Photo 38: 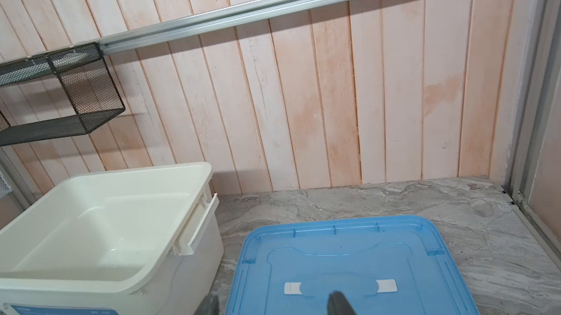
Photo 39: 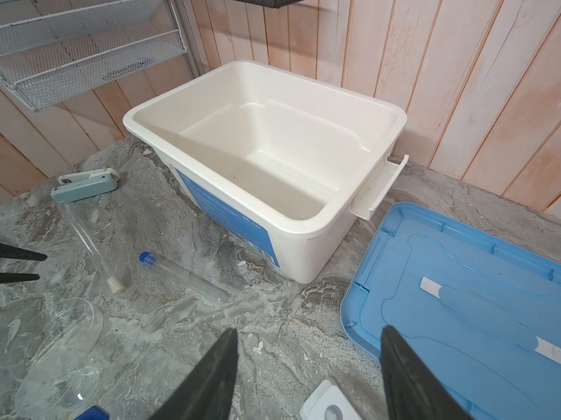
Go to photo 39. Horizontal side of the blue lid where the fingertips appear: left
